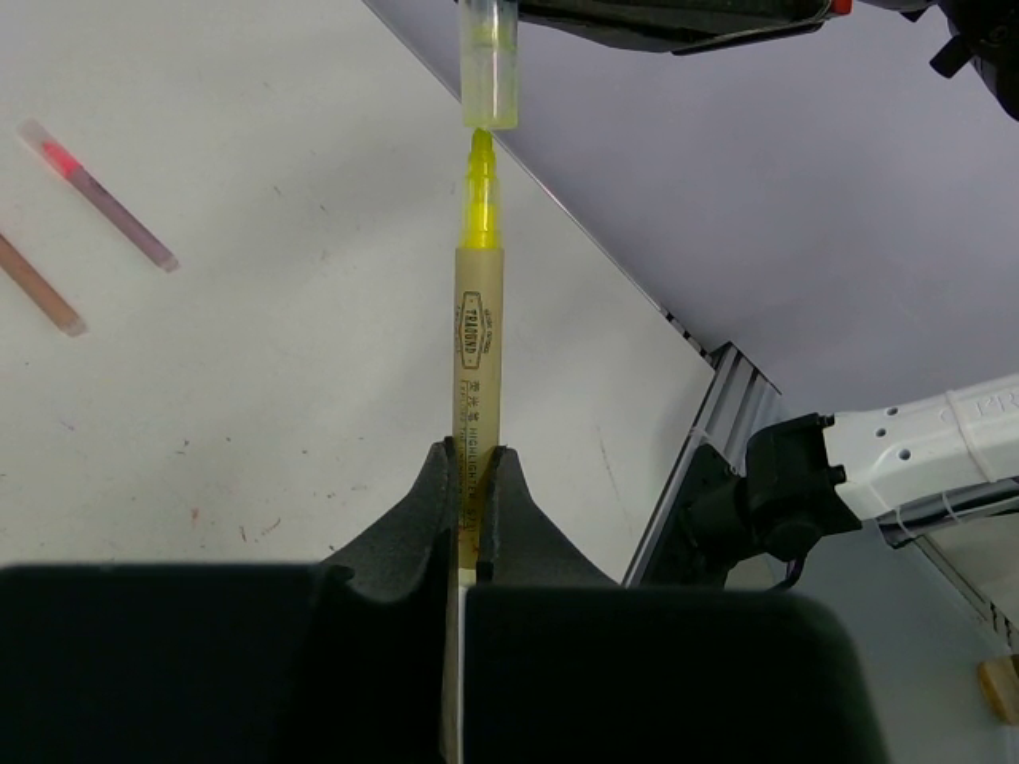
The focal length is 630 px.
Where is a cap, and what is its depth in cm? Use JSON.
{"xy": [489, 64], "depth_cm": 12.9}
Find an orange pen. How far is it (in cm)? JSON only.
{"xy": [39, 287], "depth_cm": 33.9}
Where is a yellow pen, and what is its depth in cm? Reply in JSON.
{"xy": [478, 350], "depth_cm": 13.2}
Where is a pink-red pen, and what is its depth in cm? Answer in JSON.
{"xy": [101, 194], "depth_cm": 38.7}
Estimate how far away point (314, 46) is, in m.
0.583
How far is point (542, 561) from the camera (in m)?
0.081
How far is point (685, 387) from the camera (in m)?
0.662
